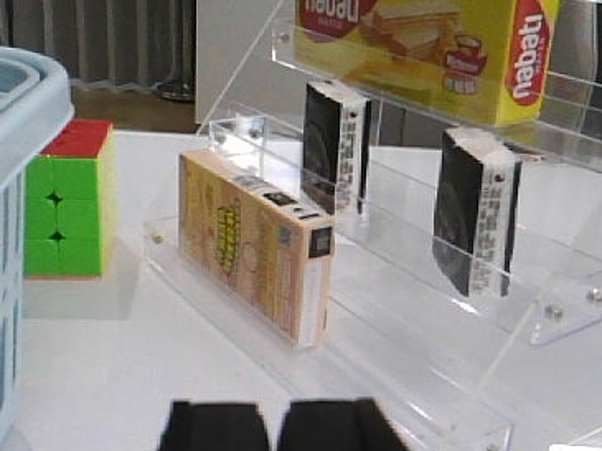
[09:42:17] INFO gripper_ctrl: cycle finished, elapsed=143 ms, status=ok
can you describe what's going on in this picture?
a clear tiered rack holds a few packages, including a yellow box up top, two dark packs with white sides and an orange-ish box lower down. to the left there's a puzzle cube with green and red faces, partly behind a light blue plastic basket. the dark tips of a gripper poke in at the bottom edge.
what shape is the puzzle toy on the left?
a cube
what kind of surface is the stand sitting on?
it's on a smooth white tabletop.
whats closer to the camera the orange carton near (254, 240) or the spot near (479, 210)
The spot near (479, 210)
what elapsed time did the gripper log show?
143 ms
